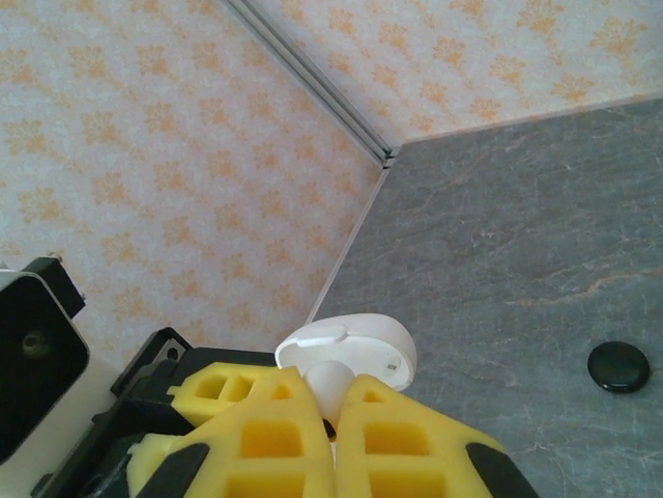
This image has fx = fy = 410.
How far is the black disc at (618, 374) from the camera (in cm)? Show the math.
Physical size ≈ 4.7 cm
Edges: (618, 341), (618, 392)
Size in the image = 392 − 341 = 51 px
Depth = focal length × physical size / size in the image = 410 × 4.7 / 51 = 37.8 cm
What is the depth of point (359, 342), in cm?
10.8
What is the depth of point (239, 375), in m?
0.140
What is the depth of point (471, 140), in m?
0.732
